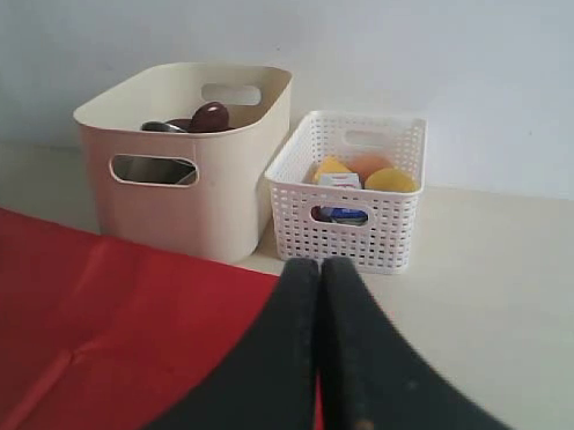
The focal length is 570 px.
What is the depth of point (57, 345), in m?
0.434
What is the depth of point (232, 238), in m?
0.530
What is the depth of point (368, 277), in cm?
53.1
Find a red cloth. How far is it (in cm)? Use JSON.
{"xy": [80, 331], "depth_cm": 44.7}
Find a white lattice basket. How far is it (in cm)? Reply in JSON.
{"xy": [379, 244], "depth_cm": 52.5}
